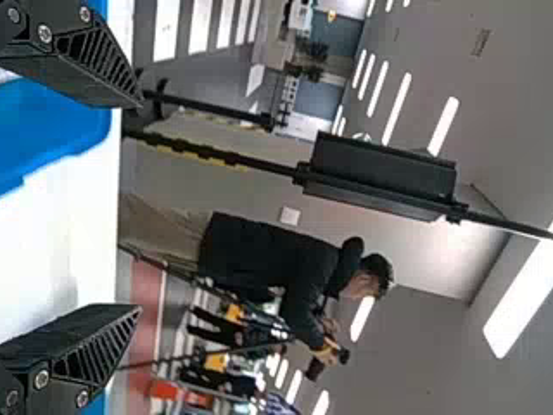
Please tell me whether point x=493, y=298 or point x=225, y=379 is farther from the camera. point x=225, y=379
Please tell me whether point x=263, y=163 or point x=367, y=225 is farther from the camera. point x=367, y=225
Please tell me whether point x=455, y=395 or point x=405, y=384 is farther from the camera. point x=405, y=384
How much is the distance from point x=405, y=384 to point x=467, y=101? Measure in m. Digits only. 2.91
Point x=455, y=395 and point x=263, y=163: distance? Measure in m. Digits only. 2.36
From the camera, how far is point x=467, y=101? Measure in m. Digits only. 3.82
How far apart are point x=367, y=225 and point x=225, y=379 in real space, point to point? Measure in m. Digits only. 4.70
